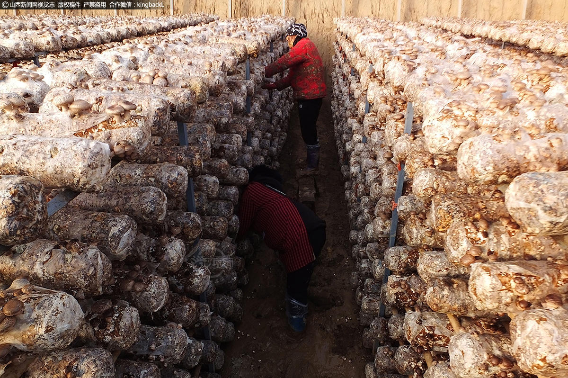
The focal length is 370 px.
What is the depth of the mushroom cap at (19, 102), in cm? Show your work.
Endpoints: (9, 99), (27, 105)
Actual span: about 10.9 cm
Span in the image = sqrt((27 - 9)^2 + (105 - 99)^2) = 19 px
Depth = focal length * actual span / span in the image = 370 * 10.9 / 19 = 212.3 cm
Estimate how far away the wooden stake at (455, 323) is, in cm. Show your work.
Endpoints: (449, 313), (459, 332)
Actual span: about 11.5 cm
Span in the image = sqrt((459 - 449)^2 + (332 - 313)^2) = 21 px
Depth = focal length * actual span / span in the image = 370 * 11.5 / 21 = 202.6 cm
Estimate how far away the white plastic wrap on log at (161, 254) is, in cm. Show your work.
Endpoints: (133, 245), (184, 258)
Actual span: about 32.1 cm
Span in the image = sqrt((184 - 133)^2 + (258 - 245)^2) = 53 px
Depth = focal length * actual span / span in the image = 370 * 32.1 / 53 = 224.1 cm
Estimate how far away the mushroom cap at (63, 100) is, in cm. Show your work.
Endpoints: (52, 101), (74, 98)
Actual span: about 12.0 cm
Span in the image = sqrt((74 - 52)^2 + (101 - 98)^2) = 22 px
Depth = focal length * actual span / span in the image = 370 * 12.0 / 22 = 201.8 cm
